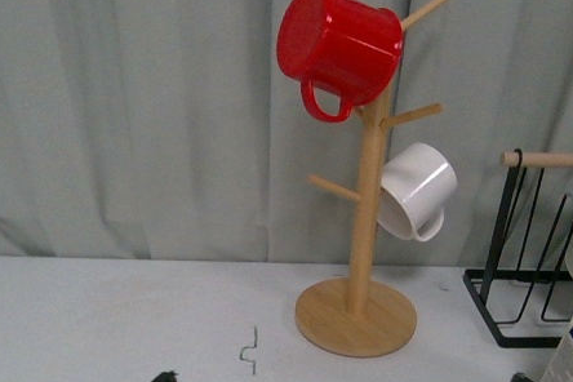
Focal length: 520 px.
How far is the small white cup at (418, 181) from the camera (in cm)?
48.7
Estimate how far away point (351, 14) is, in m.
0.35
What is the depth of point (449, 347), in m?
0.50
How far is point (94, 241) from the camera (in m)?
0.61
